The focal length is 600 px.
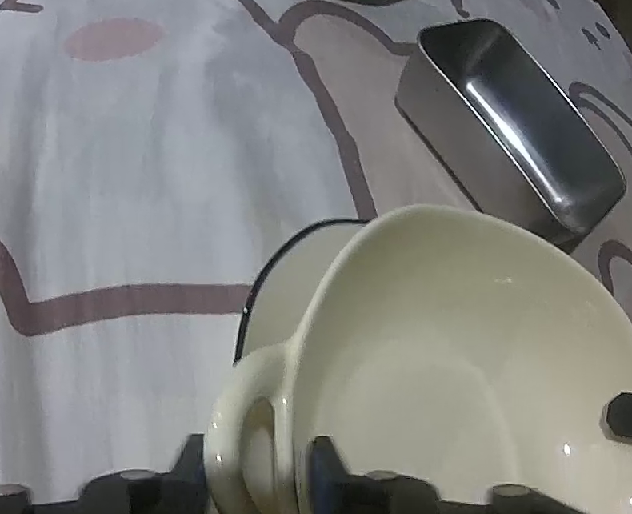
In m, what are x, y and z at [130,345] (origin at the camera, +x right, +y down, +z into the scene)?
(-0.064, 0.030, 0.196)

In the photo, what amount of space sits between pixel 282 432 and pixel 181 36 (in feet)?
0.716

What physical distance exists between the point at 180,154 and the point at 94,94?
48 mm

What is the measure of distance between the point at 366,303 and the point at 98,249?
9.9 centimetres

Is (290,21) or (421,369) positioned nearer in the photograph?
(421,369)

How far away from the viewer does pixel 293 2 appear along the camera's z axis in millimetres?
335

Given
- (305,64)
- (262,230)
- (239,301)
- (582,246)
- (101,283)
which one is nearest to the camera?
(101,283)

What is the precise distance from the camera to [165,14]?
0.283 m

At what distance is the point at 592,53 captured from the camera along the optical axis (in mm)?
528

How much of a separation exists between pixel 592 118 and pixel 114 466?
1.453 ft

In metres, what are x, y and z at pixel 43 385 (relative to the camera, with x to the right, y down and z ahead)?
(-0.088, 0.041, 0.176)

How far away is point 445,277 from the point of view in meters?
0.209

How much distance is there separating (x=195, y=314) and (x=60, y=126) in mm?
97

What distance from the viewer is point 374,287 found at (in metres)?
0.190

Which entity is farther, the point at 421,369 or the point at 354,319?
the point at 421,369

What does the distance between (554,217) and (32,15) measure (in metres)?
0.270

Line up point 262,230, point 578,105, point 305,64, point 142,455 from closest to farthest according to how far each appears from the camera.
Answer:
point 142,455
point 262,230
point 305,64
point 578,105

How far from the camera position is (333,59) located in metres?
0.322

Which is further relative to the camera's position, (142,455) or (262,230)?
(262,230)

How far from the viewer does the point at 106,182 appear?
0.223 meters

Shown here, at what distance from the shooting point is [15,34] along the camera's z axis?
0.778 feet

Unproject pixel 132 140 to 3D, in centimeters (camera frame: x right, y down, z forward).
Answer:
(-7.5, -4.9, 23.7)

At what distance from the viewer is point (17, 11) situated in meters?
0.244
